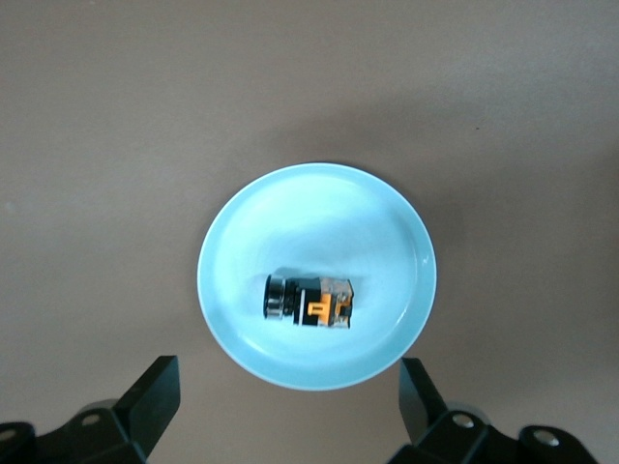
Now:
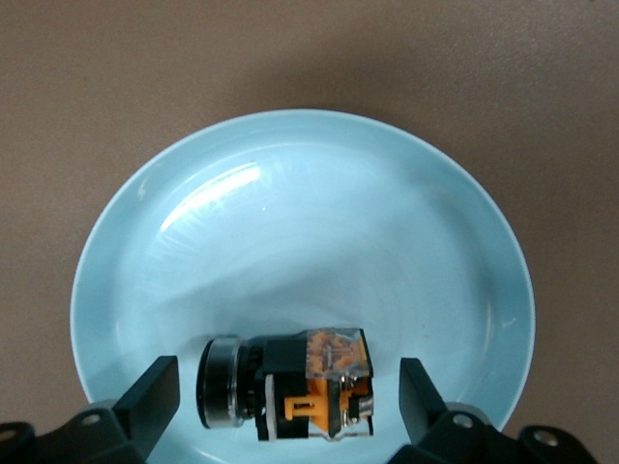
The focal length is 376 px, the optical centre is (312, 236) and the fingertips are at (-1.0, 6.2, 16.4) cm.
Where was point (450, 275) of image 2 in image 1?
[396, 250]
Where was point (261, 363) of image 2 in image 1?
[298, 285]
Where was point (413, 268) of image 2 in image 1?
[377, 246]
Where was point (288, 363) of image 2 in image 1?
[312, 285]
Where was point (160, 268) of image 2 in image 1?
[243, 237]
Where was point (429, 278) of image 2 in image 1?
[385, 252]
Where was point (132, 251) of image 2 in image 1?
[229, 229]
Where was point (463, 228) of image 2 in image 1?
[403, 226]
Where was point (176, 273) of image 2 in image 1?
[251, 240]
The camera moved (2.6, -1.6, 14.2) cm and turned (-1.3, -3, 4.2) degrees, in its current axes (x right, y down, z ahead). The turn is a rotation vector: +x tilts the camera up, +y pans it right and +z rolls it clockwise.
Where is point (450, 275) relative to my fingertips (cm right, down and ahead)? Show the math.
Match in image 1: (396, 250)
Lens distortion: small
With the camera's turn undone = (396, 250) rotated by (1.3, 3, -4.2) degrees = (417, 235)
Parallax in y = 235 - 275 = -40 px
Pixels from centre = 235 - 236 = -1 px
Depth = (focal length * move down - pixels from centre * move ahead) / parallax = (376 * (-1.6) - (-1) * 14.2) / (-40) = (-601.6 - (-14.2)) / (-40) = -587.4 / (-40) = 14.7 cm
Right of the camera = (x - centre x) * depth / focal length = (450 - 312) * 14.7 / 376 = 5.4 cm
Down from the camera = (y - centre y) * depth / focal length = (275 - 236) * 14.7 / 376 = 1.5 cm
From the fingertips = (right, down, depth) - fingertips = (5.4, 1.5, 14.7) - (-1.0, 6.2, 16.4) = (6.4, -4.7, -1.7) cm
Between the fingers? no
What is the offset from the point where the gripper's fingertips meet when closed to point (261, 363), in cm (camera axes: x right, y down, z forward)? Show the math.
Match in image 1: (298, 285)
Lens distortion: small
With the camera's turn undone = (298, 285) rotated by (1.3, 3, -4.2) degrees = (321, 277)
Parallax in y = 277 - 363 = -86 px
Pixels from centre = 277 - 236 = 41 px
Depth = (focal length * move down - pixels from centre * move ahead) / parallax = (376 * (-1.6) - 41 * 14.2) / (-86) = (-601.6 - 582.2) / (-86) = -1183.8 / (-86) = 13.8 cm
Right of the camera = (x - centre x) * depth / focal length = (261 - 312) * 13.8 / 376 = -1.9 cm
Down from the camera = (y - centre y) * depth / focal length = (363 - 236) * 13.8 / 376 = 4.7 cm
From the fingertips = (right, down, depth) - fingertips = (-1.9, 4.7, 13.8) - (-1.0, 6.2, 16.4) = (-0.9, -1.5, -2.6) cm
Between the fingers? maybe
